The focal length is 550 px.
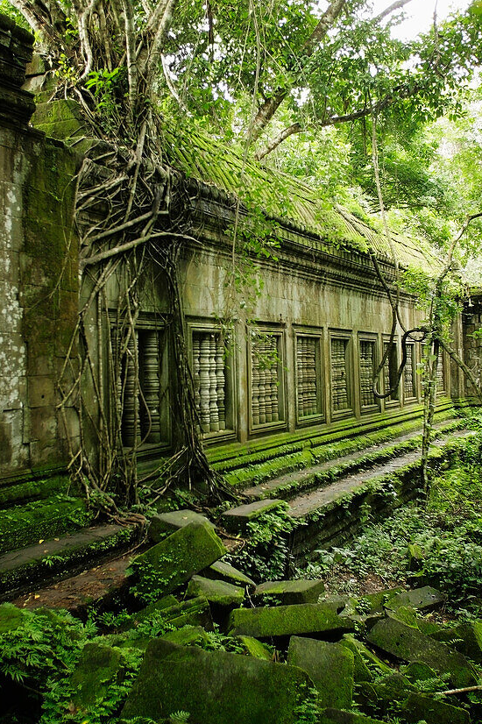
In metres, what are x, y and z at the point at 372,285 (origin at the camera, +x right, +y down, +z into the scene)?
(2.72, -1.59, 11.38)

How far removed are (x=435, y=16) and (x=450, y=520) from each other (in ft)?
22.8

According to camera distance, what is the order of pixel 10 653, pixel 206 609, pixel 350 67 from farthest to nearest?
pixel 350 67
pixel 206 609
pixel 10 653

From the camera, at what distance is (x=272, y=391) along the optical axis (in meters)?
8.07

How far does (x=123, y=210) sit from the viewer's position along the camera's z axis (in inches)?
205

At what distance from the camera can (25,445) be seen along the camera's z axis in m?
4.32

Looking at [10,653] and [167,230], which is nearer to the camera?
[10,653]

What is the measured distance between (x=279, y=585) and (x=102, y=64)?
5.01m

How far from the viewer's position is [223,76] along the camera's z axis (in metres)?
7.27

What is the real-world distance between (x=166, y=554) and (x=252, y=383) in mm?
3925

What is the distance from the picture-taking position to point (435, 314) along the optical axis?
839 centimetres

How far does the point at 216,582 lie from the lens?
382cm

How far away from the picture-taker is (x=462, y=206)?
57.6 ft

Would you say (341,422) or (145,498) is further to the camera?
(341,422)

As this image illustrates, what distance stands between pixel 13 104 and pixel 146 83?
1.55 m

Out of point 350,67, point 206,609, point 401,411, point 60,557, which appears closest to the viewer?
point 206,609

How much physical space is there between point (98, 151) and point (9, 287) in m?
1.68

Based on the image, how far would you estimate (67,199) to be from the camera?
4.70 m

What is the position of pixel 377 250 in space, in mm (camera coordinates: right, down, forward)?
(2601, -2136, 10511)

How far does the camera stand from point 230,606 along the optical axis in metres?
3.59

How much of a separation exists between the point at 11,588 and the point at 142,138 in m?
4.02

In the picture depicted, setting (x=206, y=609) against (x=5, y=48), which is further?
(x=5, y=48)

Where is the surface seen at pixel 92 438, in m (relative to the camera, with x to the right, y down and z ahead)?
(-1.30, 0.67, 4.89)
